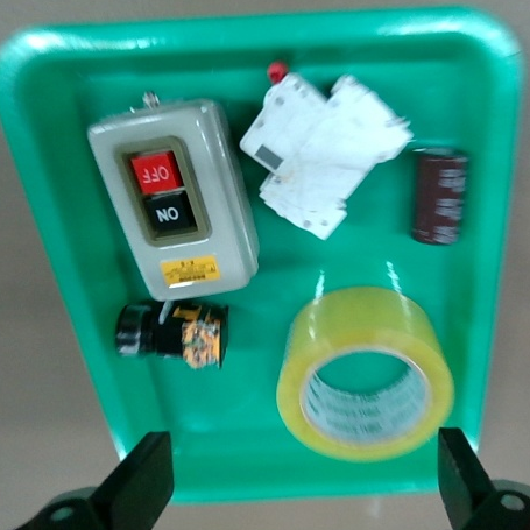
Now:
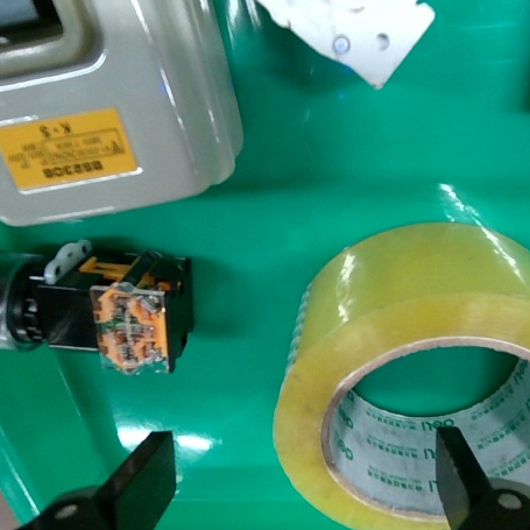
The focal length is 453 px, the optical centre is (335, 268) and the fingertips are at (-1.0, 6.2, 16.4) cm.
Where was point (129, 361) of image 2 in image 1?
[198, 363]
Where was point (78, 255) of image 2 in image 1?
[170, 306]
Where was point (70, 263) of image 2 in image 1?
[167, 311]
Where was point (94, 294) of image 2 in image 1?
[183, 328]
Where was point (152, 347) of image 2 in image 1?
[211, 355]
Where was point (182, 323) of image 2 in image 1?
[224, 341]
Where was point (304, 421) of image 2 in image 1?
[292, 391]
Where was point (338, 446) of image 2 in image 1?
[310, 406]
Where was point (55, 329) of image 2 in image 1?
[161, 345]
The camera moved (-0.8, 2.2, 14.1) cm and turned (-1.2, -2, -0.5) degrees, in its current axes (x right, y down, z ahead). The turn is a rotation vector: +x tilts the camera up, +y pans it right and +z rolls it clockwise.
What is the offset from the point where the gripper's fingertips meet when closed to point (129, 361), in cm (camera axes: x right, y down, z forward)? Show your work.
Same point in image 1: (198, 363)
Lens distortion: small
Corrected for the turn = (198, 363) rotated by (1.2, 2, 0.5) degrees = (215, 351)
Disparity in x = 215 − 129 = 86 px
Pixels from centre = 215 − 335 = -120 px
Depth = (focal length × move right − pixels from centre × move ahead) ÷ disparity = (453 × (-0.8) − (-120) × 14.1) ÷ 86 = (-362.4 − (-1692)) ÷ 86 = 1329.6 ÷ 86 = 15.5 cm
Right of the camera = (x − centre x) × depth ÷ focal length = (129 − 335) × 15.5 ÷ 453 = -7.0 cm
Down from the camera = (y − centre y) × depth ÷ focal length = (361 − 268) × 15.5 ÷ 453 = 3.2 cm
From the fingertips = (right, down, depth) − fingertips = (-7.0, 3.2, 15.5) − (-1.0, 6.2, 16.4) = (-6.0, -3.0, -0.9) cm
Would closing now pinch that exact spot? no
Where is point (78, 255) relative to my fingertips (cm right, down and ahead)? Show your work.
Same point in image 1: (170, 306)
Lens distortion: small
Corrected for the turn = (170, 306) rotated by (1.2, 2, 0.5) degrees = (188, 295)
Disparity in x = 188 − 78 = 110 px
Pixels from centre = 188 − 335 = -147 px
Depth = (focal length × move right − pixels from centre × move ahead) ÷ disparity = (453 × (-0.8) − (-147) × 14.1) ÷ 110 = (-362.4 − (-2072.7)) ÷ 110 = 1710.3 ÷ 110 = 15.5 cm
Right of the camera = (x − centre x) × depth ÷ focal length = (78 − 335) × 15.5 ÷ 453 = -8.8 cm
Down from the camera = (y − centre y) × depth ÷ focal length = (255 − 268) × 15.5 ÷ 453 = -0.4 cm
From the fingertips = (right, down, depth) − fingertips = (-8.8, -0.4, 15.5) − (-1.0, 6.2, 16.4) = (-7.8, -6.6, -0.9) cm
Would closing now pinch that exact spot? no
